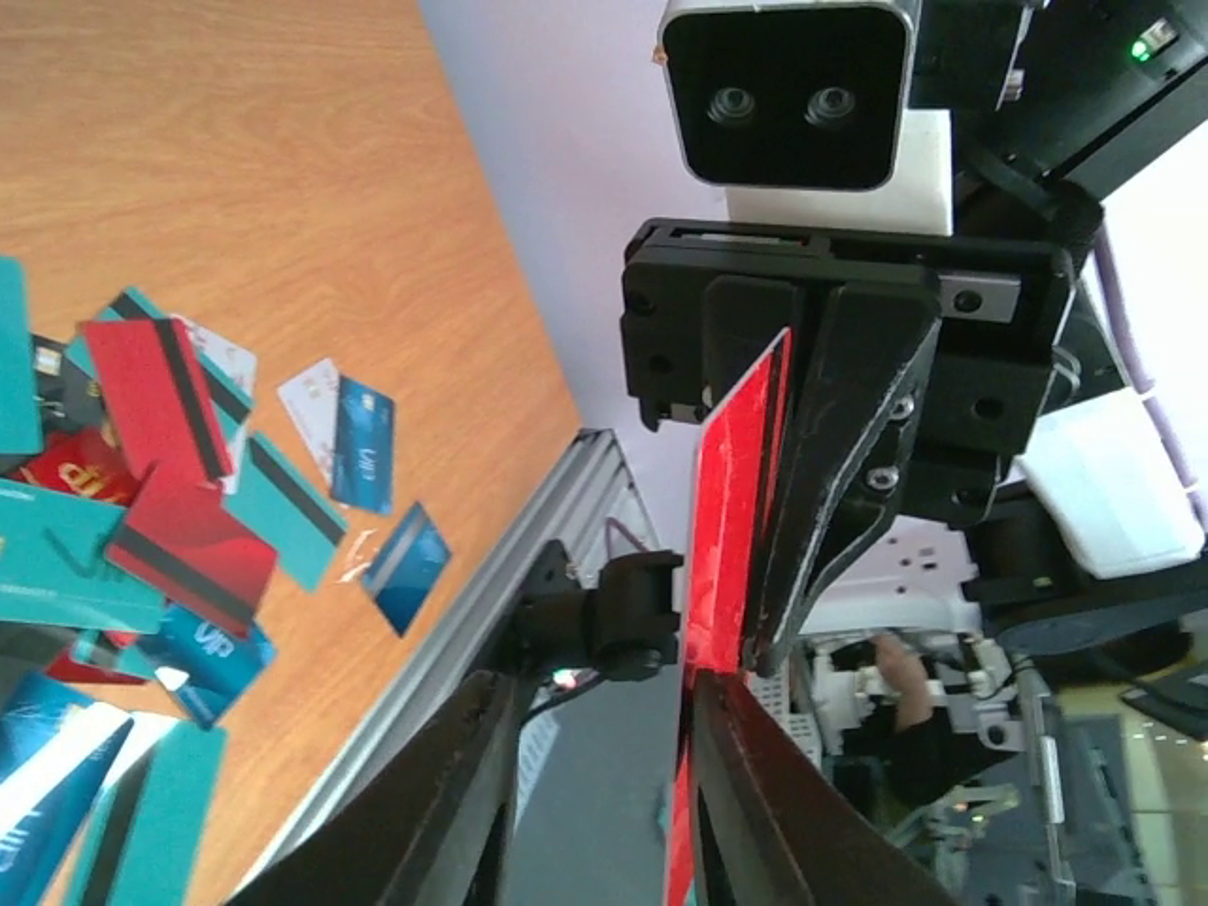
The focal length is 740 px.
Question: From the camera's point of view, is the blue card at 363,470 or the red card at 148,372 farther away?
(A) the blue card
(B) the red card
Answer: (A) the blue card

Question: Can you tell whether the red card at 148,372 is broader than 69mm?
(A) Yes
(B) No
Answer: (B) No

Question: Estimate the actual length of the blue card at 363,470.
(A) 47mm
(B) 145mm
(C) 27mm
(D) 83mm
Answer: (D) 83mm

